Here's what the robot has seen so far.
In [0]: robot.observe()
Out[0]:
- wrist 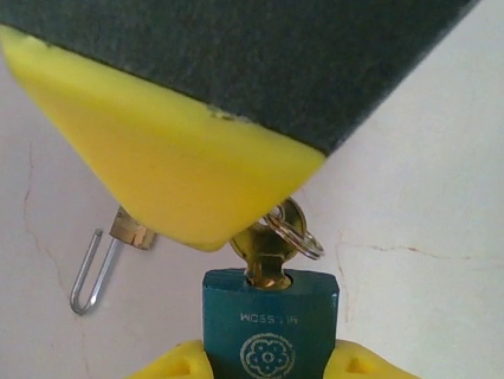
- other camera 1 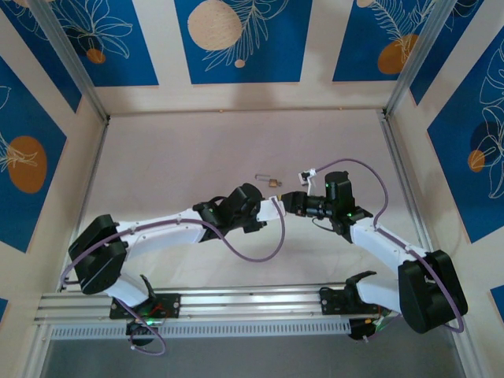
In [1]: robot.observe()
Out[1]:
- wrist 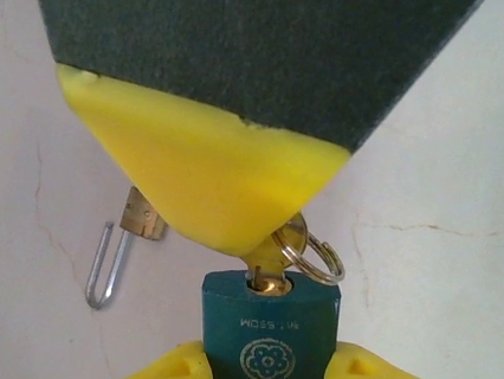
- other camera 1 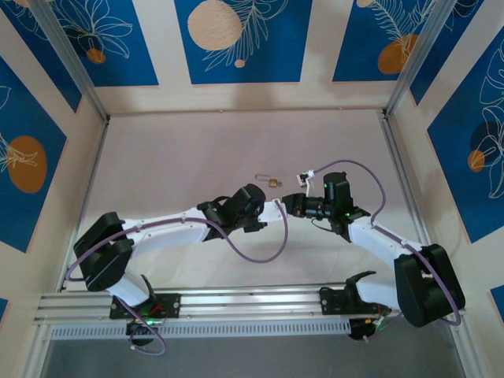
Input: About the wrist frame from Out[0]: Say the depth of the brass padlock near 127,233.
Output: Around 27.2 cm.
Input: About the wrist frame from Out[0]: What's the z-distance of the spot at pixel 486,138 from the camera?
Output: 20.2 cm from the camera.
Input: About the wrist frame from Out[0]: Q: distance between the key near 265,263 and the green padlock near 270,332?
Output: ~1.3 cm
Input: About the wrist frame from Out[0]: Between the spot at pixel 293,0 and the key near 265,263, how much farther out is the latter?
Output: Estimated 4.8 cm.
